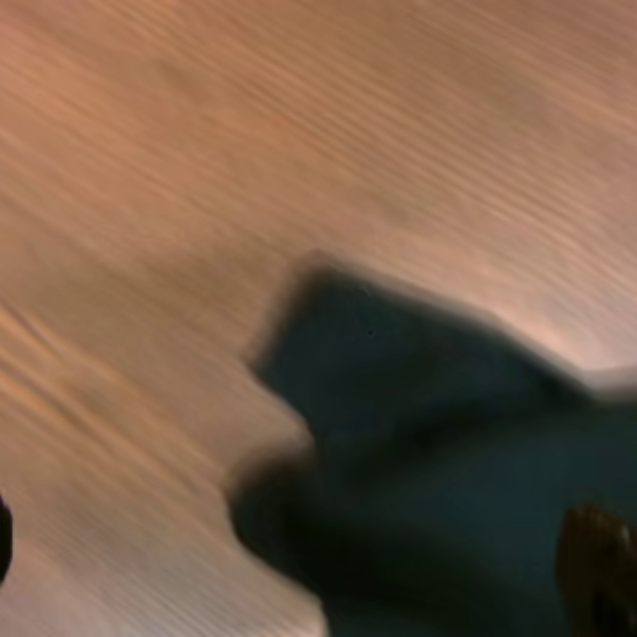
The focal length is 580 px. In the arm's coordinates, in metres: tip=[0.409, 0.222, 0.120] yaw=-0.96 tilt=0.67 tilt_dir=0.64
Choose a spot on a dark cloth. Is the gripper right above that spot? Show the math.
Dark cloth: at (469, 443)
Where the gripper would land: (292, 479)
Gap right in the picture ~ 0.067 m
Gap up in the picture ~ 0.014 m
Picture right, in the arm's axes = (cos(yaw), sin(yaw)) = (cos(-0.96), sin(-0.96)) = (0.574, -0.819)
Picture up, in the arm's axes = (-sin(yaw), cos(yaw)) = (0.819, 0.574)
Move = gap right * picture right + gap up * picture up = 0.067 * (0.574, -0.819) + 0.014 * (0.819, 0.574) = (0.050, -0.047) m
New position = tip + move = (0.409, 0.222) + (0.050, -0.047) = (0.459, 0.175) m
Distance to move = sqrt(0.050**2 + (-0.047)**2) = 0.069 m
Lined up (within 0.02 m)? 0.069 >= 0.02, so no
